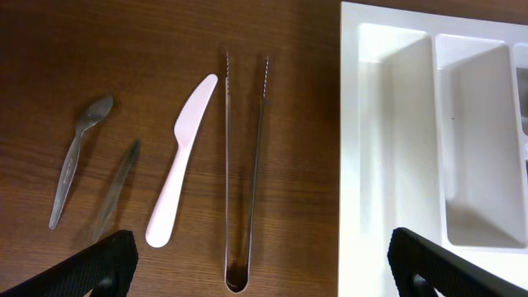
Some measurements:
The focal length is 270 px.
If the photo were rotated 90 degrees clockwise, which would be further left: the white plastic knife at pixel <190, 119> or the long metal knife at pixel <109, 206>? the long metal knife
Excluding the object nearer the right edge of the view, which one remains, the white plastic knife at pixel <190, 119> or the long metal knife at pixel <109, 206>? the long metal knife
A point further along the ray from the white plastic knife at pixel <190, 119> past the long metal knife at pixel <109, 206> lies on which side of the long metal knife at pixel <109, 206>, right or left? left
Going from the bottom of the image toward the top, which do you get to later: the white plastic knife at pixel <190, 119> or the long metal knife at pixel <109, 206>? the white plastic knife
